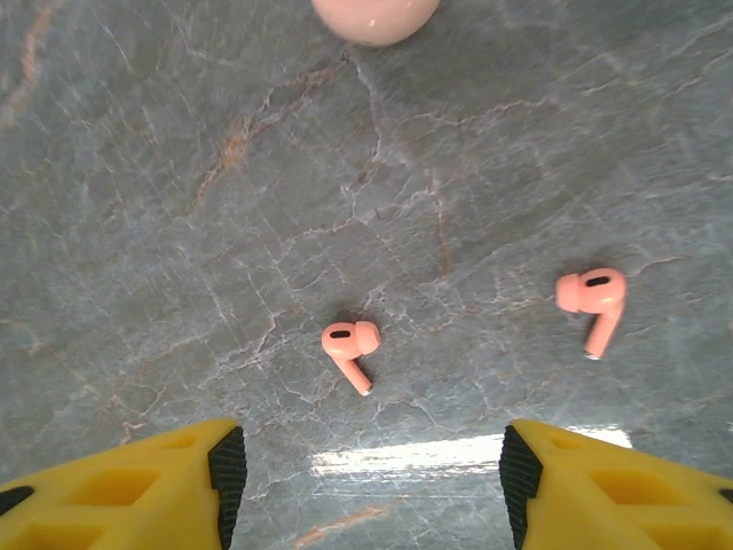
What is the distance between the camera and the point at (431,24)? Report lengths in cm. Use a full sentence.
Answer:
Relative to the camera, the point at (431,24) sits at a depth of 15.9 centimetres.
What is the distance between the camera and the point at (294,415)? Report lengths in cm. Use a full sentence.
Answer:
Relative to the camera, the point at (294,415) sits at a depth of 20.0 centimetres.
What is the distance between the camera and the point at (92,252)? Report lengths in cm. Use a full sentence.
Answer:
Relative to the camera, the point at (92,252) sits at a depth of 21.4 centimetres.
What is the distance between the camera and the point at (242,414)? Report lengths in cm. Use a full sentence.
Answer:
Relative to the camera, the point at (242,414) sits at a depth of 20.7 centimetres.
What is the distance between the camera and the point at (257,434)? Report lengths in cm. Use a full sentence.
Answer:
Relative to the camera, the point at (257,434) sits at a depth of 20.7 centimetres.
What is the distance between the camera and the point at (670,288)? Report lengths in cm. Use a full sentence.
Answer:
Relative to the camera, the point at (670,288) sits at a depth of 15.3 centimetres.
